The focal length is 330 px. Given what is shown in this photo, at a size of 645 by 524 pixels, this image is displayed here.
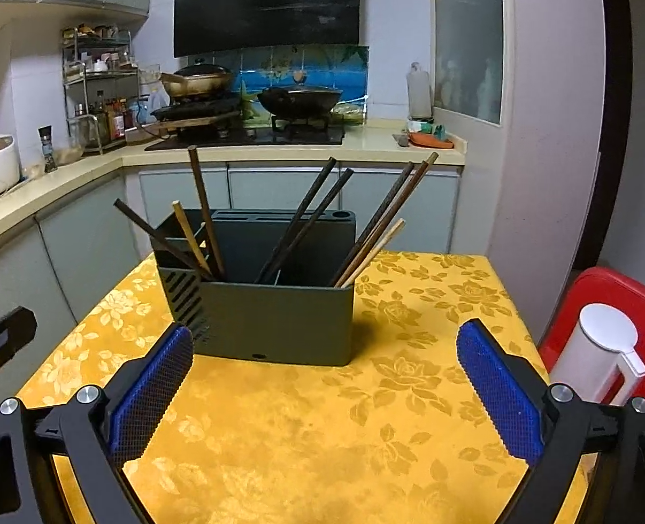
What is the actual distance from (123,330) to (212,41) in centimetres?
129.5

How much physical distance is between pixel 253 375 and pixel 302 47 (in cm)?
140.3

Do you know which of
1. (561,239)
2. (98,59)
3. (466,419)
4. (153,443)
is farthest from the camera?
(98,59)

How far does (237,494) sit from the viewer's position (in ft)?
0.746

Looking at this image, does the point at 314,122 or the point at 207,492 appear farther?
the point at 314,122

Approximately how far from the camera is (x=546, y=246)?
750 mm

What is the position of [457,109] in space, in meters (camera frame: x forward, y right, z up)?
(0.985, 0.472, 0.522)

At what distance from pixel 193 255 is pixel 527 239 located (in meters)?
0.801

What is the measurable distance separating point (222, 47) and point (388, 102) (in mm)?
792

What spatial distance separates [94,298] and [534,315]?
143.9 cm

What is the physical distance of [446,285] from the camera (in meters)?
0.505

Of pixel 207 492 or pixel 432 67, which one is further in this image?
pixel 432 67

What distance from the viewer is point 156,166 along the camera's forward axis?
1011mm

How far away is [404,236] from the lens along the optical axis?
1065 millimetres

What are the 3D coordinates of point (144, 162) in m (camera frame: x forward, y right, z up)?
(0.999, -0.632, 0.339)

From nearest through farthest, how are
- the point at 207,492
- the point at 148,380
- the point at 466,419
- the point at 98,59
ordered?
the point at 148,380 → the point at 207,492 → the point at 466,419 → the point at 98,59

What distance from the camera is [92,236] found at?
2.963ft

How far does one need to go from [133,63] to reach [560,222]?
6.036 feet

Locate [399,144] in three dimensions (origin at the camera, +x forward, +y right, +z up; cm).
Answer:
(100.2, 25.1, 38.1)

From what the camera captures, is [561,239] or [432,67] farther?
[432,67]

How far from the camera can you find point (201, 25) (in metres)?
1.092

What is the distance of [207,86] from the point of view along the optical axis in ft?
3.446

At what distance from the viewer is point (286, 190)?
3.344 feet
